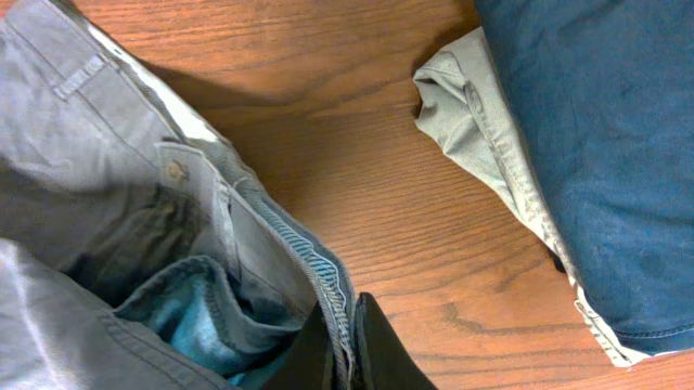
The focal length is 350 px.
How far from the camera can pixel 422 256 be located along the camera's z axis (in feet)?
1.040

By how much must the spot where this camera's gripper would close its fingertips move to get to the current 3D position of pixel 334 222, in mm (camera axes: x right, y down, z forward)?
(-8, -9, 213)

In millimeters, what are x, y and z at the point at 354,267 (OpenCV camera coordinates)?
(9, 65, 310)

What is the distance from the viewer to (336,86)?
1.015 ft

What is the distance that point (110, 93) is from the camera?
0.270 m

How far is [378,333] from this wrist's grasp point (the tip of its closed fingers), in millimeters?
24

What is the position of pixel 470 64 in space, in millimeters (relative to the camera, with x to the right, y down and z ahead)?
(99, -101, 275)

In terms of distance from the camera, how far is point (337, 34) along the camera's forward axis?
31.0 centimetres

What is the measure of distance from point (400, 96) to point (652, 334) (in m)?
0.246

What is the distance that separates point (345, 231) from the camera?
30.9cm

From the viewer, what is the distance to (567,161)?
0.730 feet

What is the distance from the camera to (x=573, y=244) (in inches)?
9.13

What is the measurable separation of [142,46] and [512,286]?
0.388 metres

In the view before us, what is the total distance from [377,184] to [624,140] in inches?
6.89

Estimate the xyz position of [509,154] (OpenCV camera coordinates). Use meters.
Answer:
(0.127, -0.030, 0.269)

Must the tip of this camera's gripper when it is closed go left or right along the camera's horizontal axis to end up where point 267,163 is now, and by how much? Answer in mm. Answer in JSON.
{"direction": "left", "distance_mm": 65}

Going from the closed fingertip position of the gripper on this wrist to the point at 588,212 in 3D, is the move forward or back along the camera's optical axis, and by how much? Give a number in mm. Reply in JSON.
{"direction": "forward", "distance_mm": 126}

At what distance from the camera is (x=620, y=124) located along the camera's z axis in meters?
0.217

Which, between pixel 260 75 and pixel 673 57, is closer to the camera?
pixel 673 57

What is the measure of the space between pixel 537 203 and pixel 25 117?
0.394 metres

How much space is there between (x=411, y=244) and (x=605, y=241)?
143 millimetres

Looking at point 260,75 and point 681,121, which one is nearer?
point 681,121

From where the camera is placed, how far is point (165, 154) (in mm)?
266

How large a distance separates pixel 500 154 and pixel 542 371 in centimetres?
21.6

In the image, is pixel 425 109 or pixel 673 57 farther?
pixel 425 109
